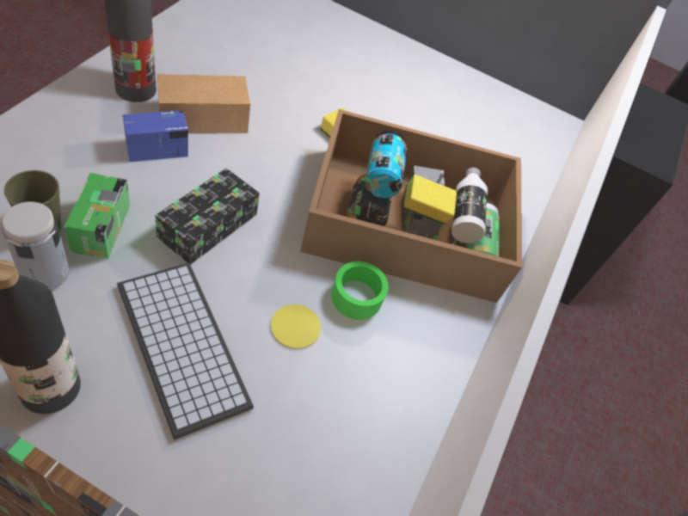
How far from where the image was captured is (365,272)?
1.164 metres

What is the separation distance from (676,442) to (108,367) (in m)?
1.754

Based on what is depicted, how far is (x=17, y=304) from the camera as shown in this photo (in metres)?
0.738

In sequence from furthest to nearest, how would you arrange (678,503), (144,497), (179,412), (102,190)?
(678,503) > (102,190) > (179,412) > (144,497)

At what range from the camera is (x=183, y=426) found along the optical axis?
94.5 centimetres

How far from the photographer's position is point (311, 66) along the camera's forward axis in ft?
5.135

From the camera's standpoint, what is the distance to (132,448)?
926 millimetres

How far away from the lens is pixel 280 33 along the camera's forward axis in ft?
5.327

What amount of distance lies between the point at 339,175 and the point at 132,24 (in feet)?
1.667

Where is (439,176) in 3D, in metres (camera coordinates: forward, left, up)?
(1.280, -0.198, 0.167)

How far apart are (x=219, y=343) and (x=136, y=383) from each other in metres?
0.145

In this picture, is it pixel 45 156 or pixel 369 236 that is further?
pixel 45 156

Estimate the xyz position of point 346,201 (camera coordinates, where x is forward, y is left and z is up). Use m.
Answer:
(1.305, -0.005, 0.118)

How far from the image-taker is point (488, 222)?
4.103 ft

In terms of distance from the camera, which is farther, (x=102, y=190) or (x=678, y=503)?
(x=678, y=503)

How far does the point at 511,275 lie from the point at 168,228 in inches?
24.77

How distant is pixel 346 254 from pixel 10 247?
567mm

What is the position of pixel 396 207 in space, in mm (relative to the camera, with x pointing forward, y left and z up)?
(1322, -111, 107)

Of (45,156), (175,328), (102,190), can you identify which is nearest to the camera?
(175,328)

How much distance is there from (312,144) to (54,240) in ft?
2.006

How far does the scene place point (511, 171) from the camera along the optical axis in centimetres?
132.7

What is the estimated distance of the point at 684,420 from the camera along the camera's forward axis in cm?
200.0
